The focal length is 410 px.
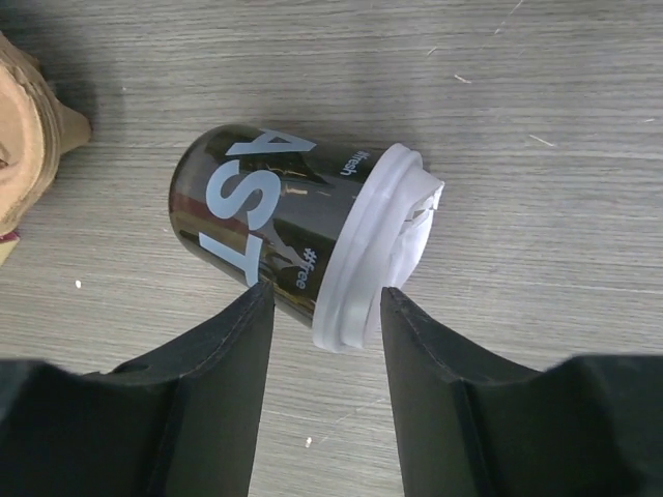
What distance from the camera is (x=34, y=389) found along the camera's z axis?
0.118 feet

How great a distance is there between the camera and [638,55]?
172 mm

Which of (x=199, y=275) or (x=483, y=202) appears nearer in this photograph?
(x=483, y=202)

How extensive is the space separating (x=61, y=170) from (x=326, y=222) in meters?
0.20

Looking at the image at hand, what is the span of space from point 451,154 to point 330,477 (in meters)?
0.22

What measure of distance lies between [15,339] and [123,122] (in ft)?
0.63

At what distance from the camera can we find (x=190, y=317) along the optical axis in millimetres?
258

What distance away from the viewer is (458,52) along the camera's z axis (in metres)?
0.19

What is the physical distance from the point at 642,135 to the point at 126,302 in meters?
0.30

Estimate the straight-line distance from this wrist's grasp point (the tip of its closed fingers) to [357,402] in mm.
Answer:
127

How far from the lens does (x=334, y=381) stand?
0.815 ft

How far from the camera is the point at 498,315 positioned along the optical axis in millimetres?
216

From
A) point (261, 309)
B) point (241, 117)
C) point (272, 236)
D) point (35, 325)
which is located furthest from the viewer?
point (35, 325)

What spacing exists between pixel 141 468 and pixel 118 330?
0.25 meters

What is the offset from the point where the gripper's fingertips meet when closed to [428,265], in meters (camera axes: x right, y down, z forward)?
(0.054, -0.009, 0.067)

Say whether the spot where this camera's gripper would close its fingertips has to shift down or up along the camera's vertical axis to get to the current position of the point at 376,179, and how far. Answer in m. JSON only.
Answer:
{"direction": "up", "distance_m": 0.042}

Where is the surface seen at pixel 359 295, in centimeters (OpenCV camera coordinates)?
(0.9, 1.7, 14.2)

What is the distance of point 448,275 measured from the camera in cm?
21.6

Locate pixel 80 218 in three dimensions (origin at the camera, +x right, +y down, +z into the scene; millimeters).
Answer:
(-160, -18, 255)

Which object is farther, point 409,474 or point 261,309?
point 261,309

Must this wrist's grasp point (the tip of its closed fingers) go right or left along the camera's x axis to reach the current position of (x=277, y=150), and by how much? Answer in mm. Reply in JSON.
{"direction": "left", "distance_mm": 19}

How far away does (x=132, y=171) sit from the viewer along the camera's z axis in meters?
0.24

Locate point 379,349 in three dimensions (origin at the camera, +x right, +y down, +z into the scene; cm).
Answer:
(2.7, 5.9, 23.6)

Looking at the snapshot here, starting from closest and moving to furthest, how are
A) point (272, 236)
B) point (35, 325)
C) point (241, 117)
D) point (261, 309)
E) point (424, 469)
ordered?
point (424, 469) → point (261, 309) → point (272, 236) → point (241, 117) → point (35, 325)

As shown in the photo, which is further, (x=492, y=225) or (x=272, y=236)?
(x=492, y=225)

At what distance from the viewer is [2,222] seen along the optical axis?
0.659 ft

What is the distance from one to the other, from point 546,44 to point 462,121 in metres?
0.05
